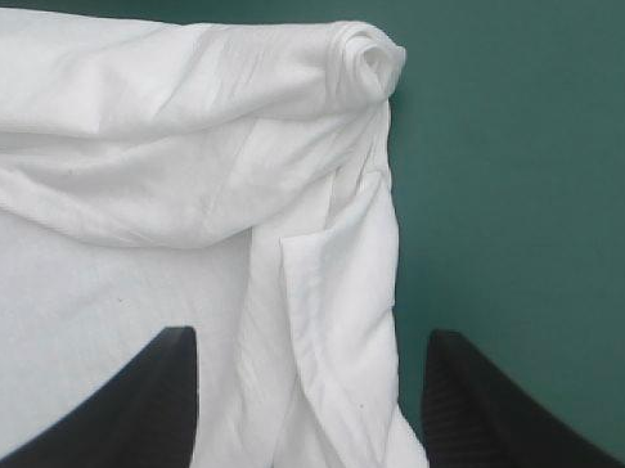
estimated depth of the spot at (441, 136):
12 inches
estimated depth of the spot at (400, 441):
12 inches
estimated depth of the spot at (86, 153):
13 inches
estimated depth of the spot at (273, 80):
11 inches
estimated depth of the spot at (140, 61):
12 inches
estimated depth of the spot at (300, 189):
12 inches
